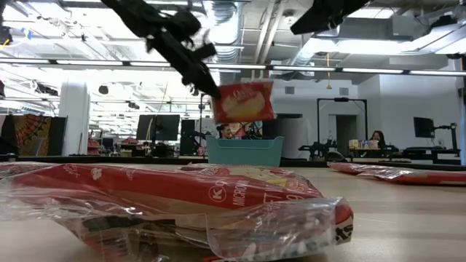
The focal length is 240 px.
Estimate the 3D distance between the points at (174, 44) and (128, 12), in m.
0.11
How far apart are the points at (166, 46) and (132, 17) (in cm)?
9.0
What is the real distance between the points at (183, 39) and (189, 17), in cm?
5.7
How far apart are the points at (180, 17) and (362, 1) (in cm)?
41.4
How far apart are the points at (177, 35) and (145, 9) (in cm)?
9.4
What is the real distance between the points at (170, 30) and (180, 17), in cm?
4.9
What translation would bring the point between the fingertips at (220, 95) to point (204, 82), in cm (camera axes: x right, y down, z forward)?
-4.1, -3.0, -2.6
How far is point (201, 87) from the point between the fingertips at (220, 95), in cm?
5.9
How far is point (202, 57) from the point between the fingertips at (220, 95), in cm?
10.9
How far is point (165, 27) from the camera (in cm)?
57.7
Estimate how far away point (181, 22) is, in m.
0.59
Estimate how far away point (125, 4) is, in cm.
52.4
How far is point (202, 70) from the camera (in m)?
0.52
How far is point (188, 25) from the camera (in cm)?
59.7
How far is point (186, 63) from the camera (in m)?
0.58
